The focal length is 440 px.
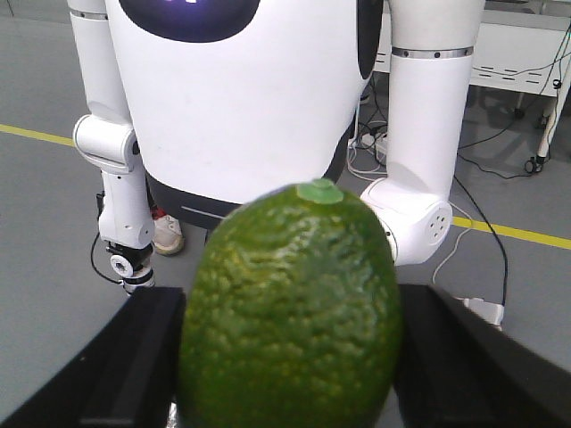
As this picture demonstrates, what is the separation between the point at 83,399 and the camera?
79mm

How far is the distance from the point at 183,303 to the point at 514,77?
2185mm

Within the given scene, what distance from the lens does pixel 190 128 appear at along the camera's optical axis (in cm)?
49.6

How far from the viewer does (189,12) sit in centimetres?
42.3

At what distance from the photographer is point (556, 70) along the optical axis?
1.84 m

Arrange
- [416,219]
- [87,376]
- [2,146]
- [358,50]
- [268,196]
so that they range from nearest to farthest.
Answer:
1. [87,376]
2. [268,196]
3. [358,50]
4. [416,219]
5. [2,146]

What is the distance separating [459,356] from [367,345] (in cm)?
1.9

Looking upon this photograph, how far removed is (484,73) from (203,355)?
2.22 metres

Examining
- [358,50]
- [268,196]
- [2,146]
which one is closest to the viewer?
[268,196]

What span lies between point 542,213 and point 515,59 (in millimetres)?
675

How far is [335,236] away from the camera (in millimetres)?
95

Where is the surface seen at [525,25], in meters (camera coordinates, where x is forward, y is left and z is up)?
(1.875, -1.015, 0.740)

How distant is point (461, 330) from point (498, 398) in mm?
17

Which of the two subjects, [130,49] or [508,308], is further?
[508,308]

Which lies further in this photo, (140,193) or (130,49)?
(140,193)

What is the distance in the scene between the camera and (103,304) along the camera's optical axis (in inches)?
59.62

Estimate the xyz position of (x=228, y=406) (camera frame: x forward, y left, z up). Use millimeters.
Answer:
(93, 12, -44)

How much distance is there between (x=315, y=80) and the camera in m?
0.45

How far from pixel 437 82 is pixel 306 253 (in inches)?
16.57

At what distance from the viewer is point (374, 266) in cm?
9.7

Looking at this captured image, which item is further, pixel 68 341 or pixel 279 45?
pixel 68 341

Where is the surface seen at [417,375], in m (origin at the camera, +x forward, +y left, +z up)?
(0.091, -0.027, -0.036)

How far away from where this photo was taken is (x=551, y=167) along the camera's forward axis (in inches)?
83.62
